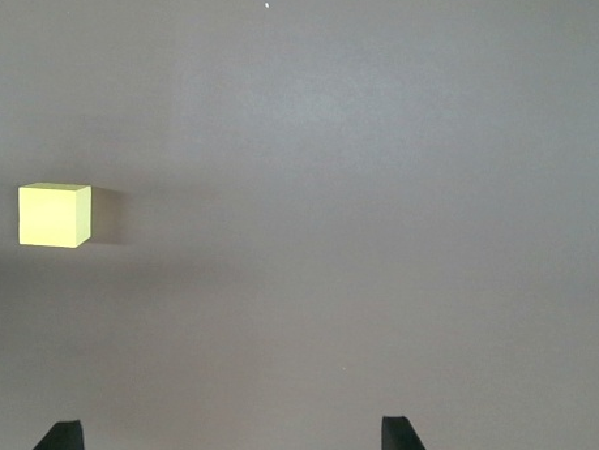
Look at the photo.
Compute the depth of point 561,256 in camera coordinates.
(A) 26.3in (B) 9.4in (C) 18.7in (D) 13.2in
A
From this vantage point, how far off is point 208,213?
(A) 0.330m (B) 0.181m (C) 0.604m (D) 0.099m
C
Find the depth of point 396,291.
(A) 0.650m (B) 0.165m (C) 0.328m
A
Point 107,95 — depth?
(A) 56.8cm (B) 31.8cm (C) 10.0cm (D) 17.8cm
A
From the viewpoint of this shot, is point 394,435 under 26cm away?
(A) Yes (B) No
A
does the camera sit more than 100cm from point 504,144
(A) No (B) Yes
A
